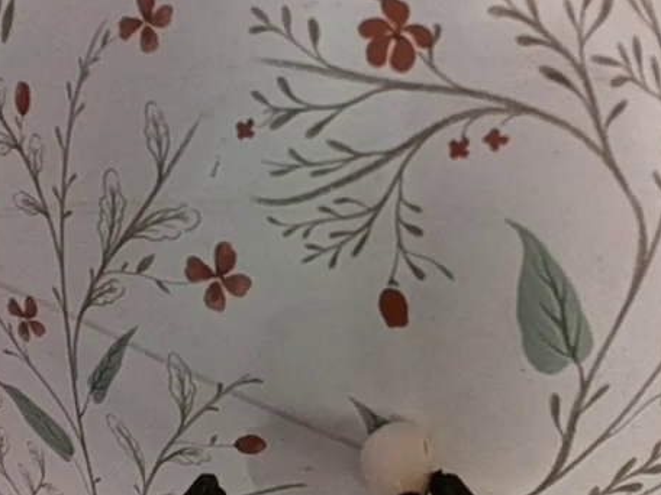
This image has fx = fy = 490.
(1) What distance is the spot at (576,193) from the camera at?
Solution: Somewhere near 8.1 cm.
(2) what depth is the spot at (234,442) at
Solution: The spot at (234,442) sits about 11.1 cm away.
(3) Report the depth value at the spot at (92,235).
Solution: The depth is 10.4 cm.
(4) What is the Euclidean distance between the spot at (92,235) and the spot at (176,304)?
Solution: Just about 2.6 cm.
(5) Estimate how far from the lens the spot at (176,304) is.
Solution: Somewhere near 10.3 cm.
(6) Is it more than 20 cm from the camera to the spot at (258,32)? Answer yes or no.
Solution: No.
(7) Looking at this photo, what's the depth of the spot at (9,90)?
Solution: 9.9 cm or so.
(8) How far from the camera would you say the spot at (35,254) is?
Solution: Depth: 10.9 cm.
